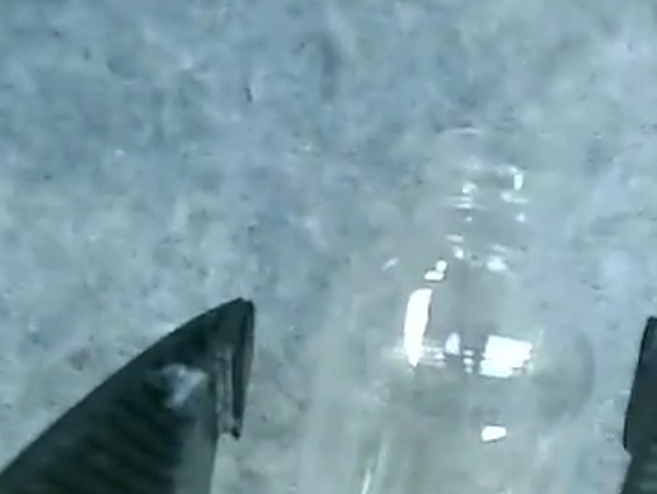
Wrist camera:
### Estimate the distance that separates the point at (272, 353) and the point at (435, 386). I need it in centimeters.
Somewhere around 2.9 centimetres.

### Is the point at (32, 68) nearer to the point the photo was taken from than the point at (272, 353)? Return a boolean.
True

### Has the point at (490, 269) got more than 6 centimetres of space between it and the camera? Return a boolean.
True

### Tell me the distance from the camera to the point at (100, 294). I need it in centimeters.
The point at (100, 294) sits about 14.4 centimetres away.

### Measure the straight-line distance from the point at (32, 68) to the point at (430, 406). I need it in centimeters.
Somewhere around 8.6 centimetres.

